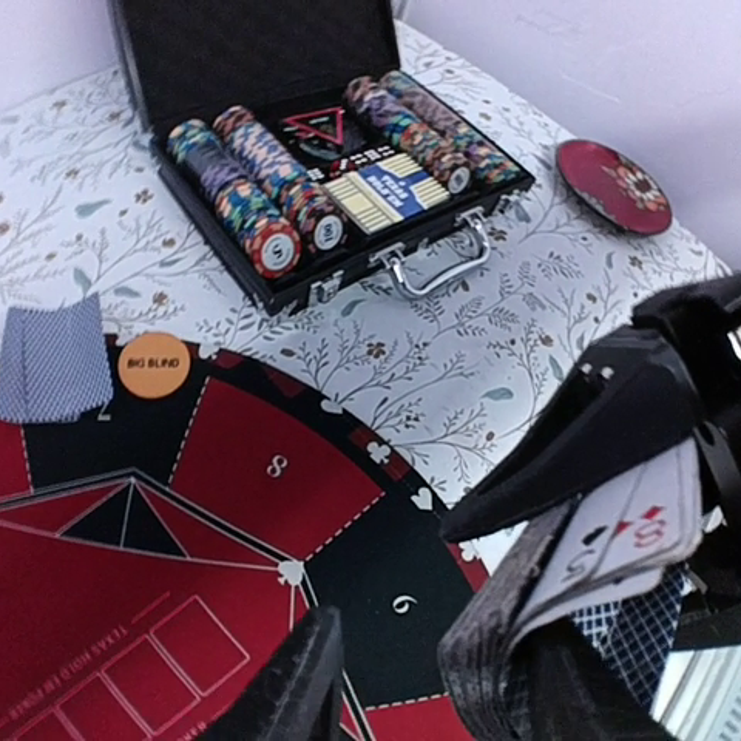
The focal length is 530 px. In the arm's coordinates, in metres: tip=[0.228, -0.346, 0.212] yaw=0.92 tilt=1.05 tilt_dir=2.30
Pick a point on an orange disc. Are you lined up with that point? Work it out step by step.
Orange disc: pixel (155, 362)
Where the gripper would land if it went straight down: (435, 629)
Offset right in the picture ≈ -0.124 m
Offset up in the picture ≈ 0.158 m
Picture right, in the arm's axes = (cos(yaw), sin(yaw)) = (cos(0.92), sin(0.92)) = (0.606, 0.796)
Picture up, in the arm's axes = (-sin(yaw), cos(yaw)) = (-0.796, 0.606)
Move = offset right × picture right + offset up × picture up = -0.124 × (0.606, 0.796) + 0.158 × (-0.796, 0.606) = (-0.201, -0.003) m
Goal = tip + move = (0.228, -0.346) + (-0.201, -0.003) = (0.027, -0.349) m
Distance to move = √((-0.201)² + (-0.003)²) = 0.201 m
Lined up (within 0.02 m)? 0.201 ≥ 0.02, so no
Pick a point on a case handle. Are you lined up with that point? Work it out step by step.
Case handle: pixel (474, 227)
Where the gripper would land if it went straight down: (435, 629)
Offset right in the picture ≈ 0.093 m
Offset up in the picture ≈ 0.326 m
Picture right, in the arm's axes = (cos(yaw), sin(yaw)) = (cos(0.92), sin(0.92)) = (0.606, 0.796)
Picture up, in the arm's axes = (-sin(yaw), cos(yaw)) = (-0.796, 0.606)
Move = offset right × picture right + offset up × picture up = 0.093 × (0.606, 0.796) + 0.326 × (-0.796, 0.606) = (-0.203, 0.272) m
Goal = tip + move = (0.228, -0.346) + (-0.203, 0.272) = (0.025, -0.074) m
Distance to move = √((-0.203)² + 0.272²) = 0.339 m
Lined up (within 0.02 m)? 0.339 ≥ 0.02, so no
